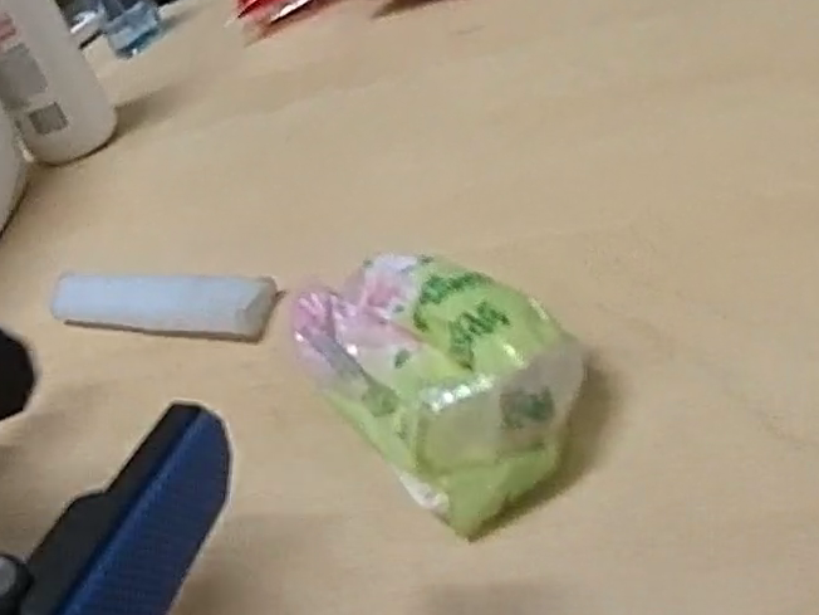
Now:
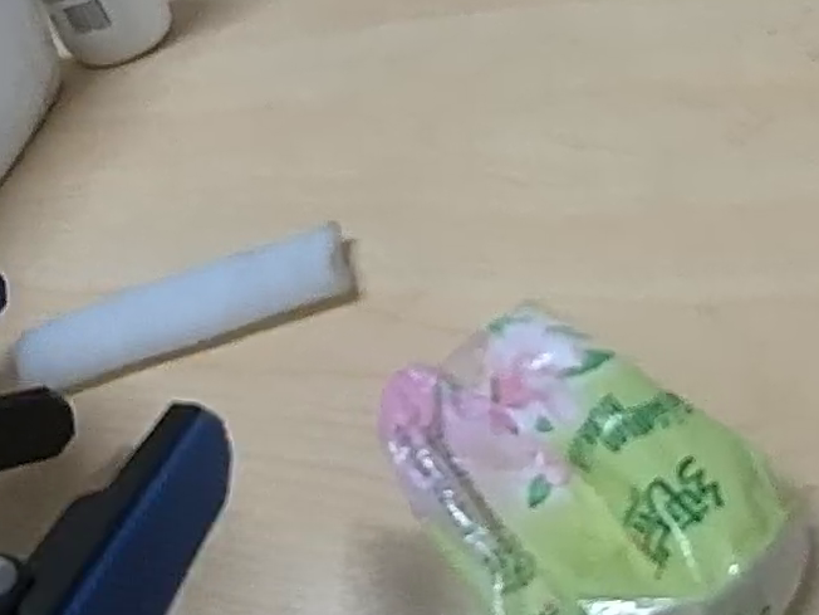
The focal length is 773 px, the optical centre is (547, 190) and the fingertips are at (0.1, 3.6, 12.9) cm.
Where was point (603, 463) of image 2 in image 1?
[432, 315]
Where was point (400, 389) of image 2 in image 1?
[303, 305]
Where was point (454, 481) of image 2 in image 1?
[341, 357]
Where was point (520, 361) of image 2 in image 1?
[382, 274]
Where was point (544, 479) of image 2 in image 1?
[405, 351]
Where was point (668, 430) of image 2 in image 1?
[473, 290]
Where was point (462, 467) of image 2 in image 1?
[349, 351]
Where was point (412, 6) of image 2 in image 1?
[310, 88]
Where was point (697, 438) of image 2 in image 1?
[494, 293]
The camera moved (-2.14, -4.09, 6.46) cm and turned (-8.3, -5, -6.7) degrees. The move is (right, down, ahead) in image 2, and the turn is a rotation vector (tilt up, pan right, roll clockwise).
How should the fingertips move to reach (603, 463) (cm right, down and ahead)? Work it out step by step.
In image 1: (432, 315)
Lens distortion: small
Corrected for the turn = (432, 315) rotated by (8.3, 5, 6.7) degrees = (494, 191)
Parallax in y = 191 - 463 = -272 px
Pixels from centre = 191 - 190 = 1 px
Depth = (focal length · move down - pixels from centre · move ahead) / parallax = (773 · (-4.09) - 1 · 6.46) / (-272) = (-3161.57 - 6.46) / (-272) = -3168.03 / (-272) = 11.6 cm
Right of the camera ≈ 0.9 cm
Down from the camera ≈ 4.3 cm
Offset = (right, down, depth) - fingertips = (0.9, 4.3, 11.6) - (0.1, 3.6, 12.9) = (0.8, 0.7, -1.3) cm
Between the fingers? yes
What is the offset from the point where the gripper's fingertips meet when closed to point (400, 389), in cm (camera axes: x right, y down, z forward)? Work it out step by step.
In image 1: (303, 305)
Lens distortion: small
Corrected for the turn = (303, 305) rotated by (8.3, 5, 6.7) degrees = (372, 167)
Parallax in y = 167 - 389 = -222 px
Pixels from centre = 167 - 190 = -23 px
Depth = (focal length · move down - pixels from centre · move ahead) / parallax = (773 · (-4.09) - (-23) · 6.46) / (-222) = (-3161.57 - (-148.58)) / (-222) = -3012.99 / (-222) = 13.6 cm
Right of the camera ≈ -2.7 cm
Down from the camera ≈ 3.6 cm
Offset = (right, down, depth) - fingertips = (-2.7, 3.6, 13.6) - (0.1, 3.6, 12.9) = (-2.8, 0.0, 0.7) cm
Between the fingers? maybe
